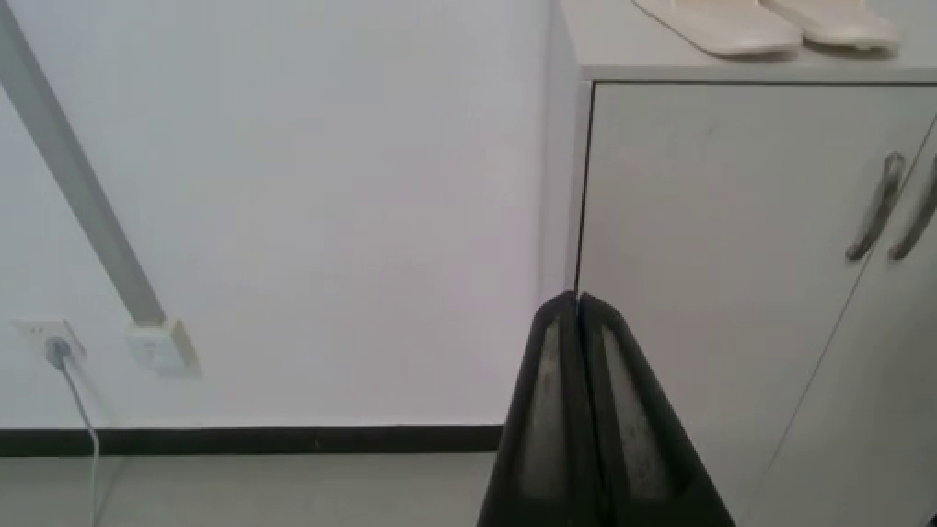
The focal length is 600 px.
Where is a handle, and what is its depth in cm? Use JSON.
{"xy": [895, 164], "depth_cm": 38.2}
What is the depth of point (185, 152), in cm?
59.1
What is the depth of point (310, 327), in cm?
73.6
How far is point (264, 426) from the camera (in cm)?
84.5
